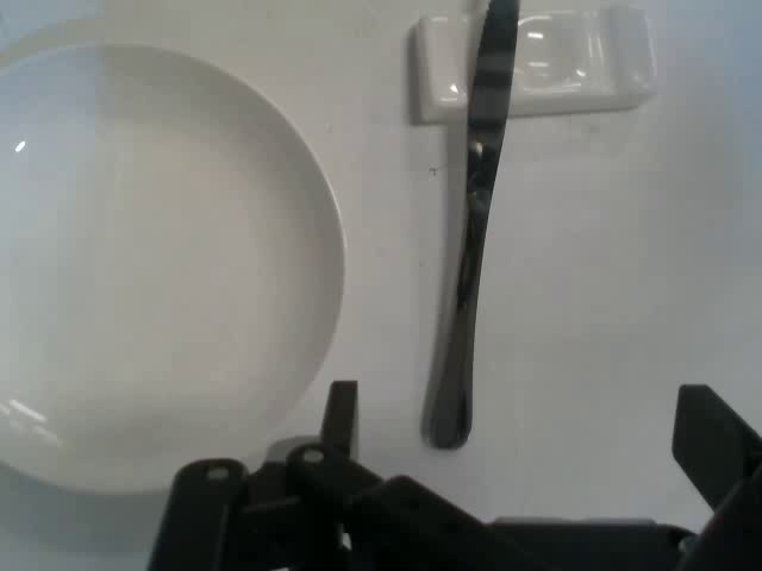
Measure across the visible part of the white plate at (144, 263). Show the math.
Real span: about 16.6 cm
Edges: (171, 54), (171, 474)
Span in pixels = 474 - 54 = 420 px
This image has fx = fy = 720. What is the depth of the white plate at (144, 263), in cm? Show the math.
Depth = focal length * real span / span in pixels = 720 * 16.6 / 420 = 28.5 cm
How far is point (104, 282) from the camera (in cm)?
29.8
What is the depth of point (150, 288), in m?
0.30
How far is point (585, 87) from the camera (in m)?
0.30
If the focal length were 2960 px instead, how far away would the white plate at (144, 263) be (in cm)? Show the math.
Depth = focal length * real span / span in pixels = 2960 * 16.6 / 420 = 117.0 cm
